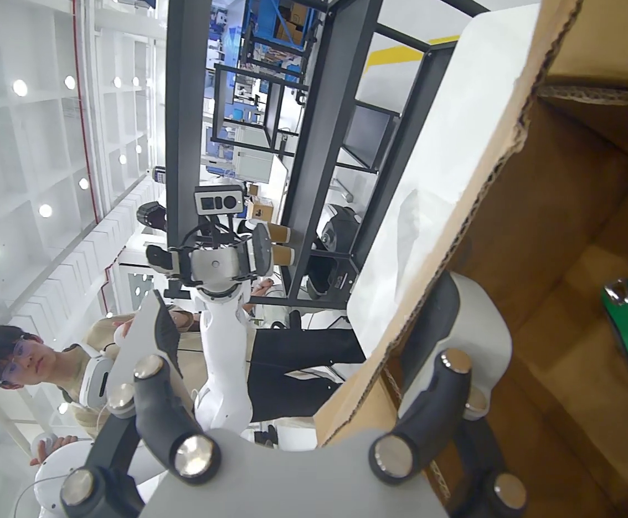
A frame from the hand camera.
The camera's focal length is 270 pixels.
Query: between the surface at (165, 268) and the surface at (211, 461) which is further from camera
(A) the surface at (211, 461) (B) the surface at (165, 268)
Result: B
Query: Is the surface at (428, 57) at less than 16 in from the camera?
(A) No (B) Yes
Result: A
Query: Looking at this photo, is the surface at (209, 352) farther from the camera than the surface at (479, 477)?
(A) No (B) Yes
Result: B
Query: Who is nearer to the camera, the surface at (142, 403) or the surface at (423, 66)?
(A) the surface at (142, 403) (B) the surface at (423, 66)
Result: A
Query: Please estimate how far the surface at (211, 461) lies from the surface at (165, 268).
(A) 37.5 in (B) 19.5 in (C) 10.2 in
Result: C
